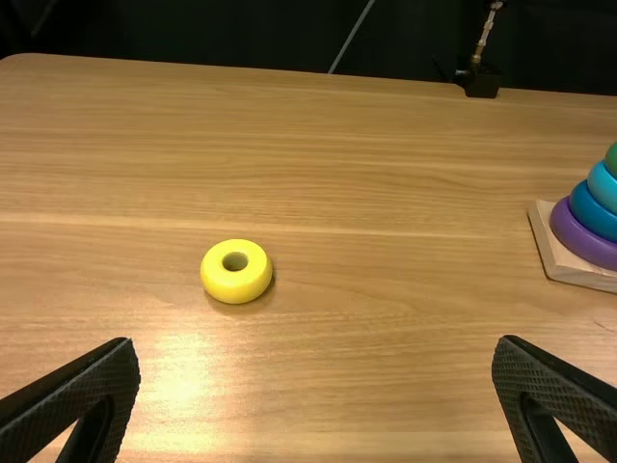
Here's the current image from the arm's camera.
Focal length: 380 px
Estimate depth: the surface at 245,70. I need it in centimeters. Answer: Around 55.7 centimeters.
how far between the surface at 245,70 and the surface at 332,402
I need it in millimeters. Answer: Roughly 492 millimeters in a straight line.
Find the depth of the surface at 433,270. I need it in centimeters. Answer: It's about 29.2 centimeters away.
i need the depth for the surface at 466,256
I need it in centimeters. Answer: Estimated at 30.7 centimeters.
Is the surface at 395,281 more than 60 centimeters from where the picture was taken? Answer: no
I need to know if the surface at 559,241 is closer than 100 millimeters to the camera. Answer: no
